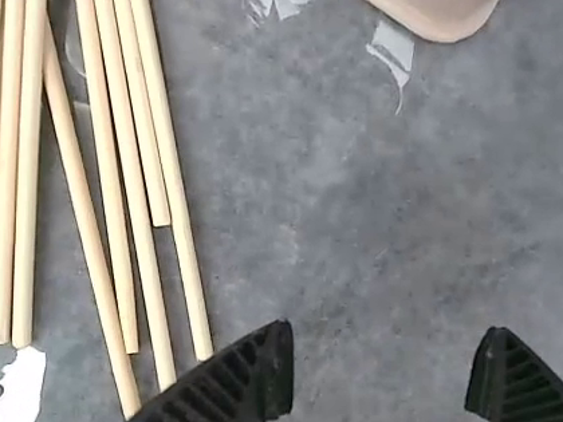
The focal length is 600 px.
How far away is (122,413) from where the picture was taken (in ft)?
0.67

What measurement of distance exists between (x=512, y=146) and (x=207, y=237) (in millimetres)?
112

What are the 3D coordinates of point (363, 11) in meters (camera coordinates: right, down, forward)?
(0.029, -0.069, 0.211)

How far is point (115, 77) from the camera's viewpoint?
8.05 inches

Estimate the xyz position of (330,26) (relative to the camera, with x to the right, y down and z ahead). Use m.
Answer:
(0.017, -0.063, 0.211)

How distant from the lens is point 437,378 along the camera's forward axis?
0.21 m

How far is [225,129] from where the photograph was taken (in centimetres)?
20.9

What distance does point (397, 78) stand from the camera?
0.21 meters

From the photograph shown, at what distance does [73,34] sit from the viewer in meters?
0.21

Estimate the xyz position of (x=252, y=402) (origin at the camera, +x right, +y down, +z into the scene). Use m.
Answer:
(-0.005, 0.035, 0.111)

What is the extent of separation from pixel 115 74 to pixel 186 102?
0.077 feet

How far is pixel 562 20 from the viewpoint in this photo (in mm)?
212

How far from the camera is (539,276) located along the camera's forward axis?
209mm

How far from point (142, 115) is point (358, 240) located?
0.08 metres

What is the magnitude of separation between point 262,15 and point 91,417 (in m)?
0.15

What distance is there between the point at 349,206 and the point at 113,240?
3.10 inches

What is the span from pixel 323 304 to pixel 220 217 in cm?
4.6

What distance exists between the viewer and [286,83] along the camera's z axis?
0.21 m
